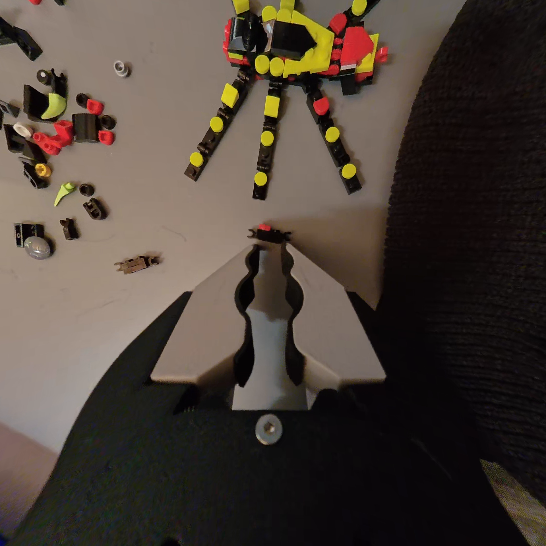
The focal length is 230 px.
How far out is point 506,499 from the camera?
12.7 cm

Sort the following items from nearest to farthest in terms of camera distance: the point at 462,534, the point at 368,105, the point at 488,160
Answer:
the point at 462,534
the point at 488,160
the point at 368,105

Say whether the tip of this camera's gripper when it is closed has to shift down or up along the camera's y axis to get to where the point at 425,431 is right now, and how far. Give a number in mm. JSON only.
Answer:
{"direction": "down", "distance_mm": 52}

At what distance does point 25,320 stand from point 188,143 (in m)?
0.170

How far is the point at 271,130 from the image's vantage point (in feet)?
0.469

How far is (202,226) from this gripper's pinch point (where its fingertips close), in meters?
0.051

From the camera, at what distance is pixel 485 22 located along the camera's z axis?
0.363 ft

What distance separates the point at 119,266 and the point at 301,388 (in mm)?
153

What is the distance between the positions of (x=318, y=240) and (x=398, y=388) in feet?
0.346

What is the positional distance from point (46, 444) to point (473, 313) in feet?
0.978

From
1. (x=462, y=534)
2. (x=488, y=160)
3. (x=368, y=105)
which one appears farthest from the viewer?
(x=368, y=105)

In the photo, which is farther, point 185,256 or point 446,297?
point 185,256

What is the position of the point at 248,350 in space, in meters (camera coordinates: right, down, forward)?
(-0.008, 0.026, 0.076)

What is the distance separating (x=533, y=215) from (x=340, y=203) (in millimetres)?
88

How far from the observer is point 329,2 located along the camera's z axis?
0.139 meters

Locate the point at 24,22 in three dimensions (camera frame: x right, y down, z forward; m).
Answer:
(-0.156, -0.157, 0.144)

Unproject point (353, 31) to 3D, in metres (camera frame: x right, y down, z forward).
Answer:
(0.042, -0.125, 0.119)

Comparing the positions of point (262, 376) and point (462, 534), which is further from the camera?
point (262, 376)

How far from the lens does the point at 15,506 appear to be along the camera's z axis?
17.7cm

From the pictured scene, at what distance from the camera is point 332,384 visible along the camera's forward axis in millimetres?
65

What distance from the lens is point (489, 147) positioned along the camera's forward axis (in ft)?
0.359

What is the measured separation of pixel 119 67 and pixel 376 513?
0.753 feet

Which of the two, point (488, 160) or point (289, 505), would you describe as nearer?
point (289, 505)

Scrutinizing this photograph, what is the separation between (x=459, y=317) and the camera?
121 mm

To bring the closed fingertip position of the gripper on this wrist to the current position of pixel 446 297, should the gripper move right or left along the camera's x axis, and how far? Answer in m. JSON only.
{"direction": "right", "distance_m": 0.094}

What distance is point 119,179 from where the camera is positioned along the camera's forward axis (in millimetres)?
153

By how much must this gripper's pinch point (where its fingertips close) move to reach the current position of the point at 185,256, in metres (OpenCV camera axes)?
(-0.060, 0.003, 0.004)
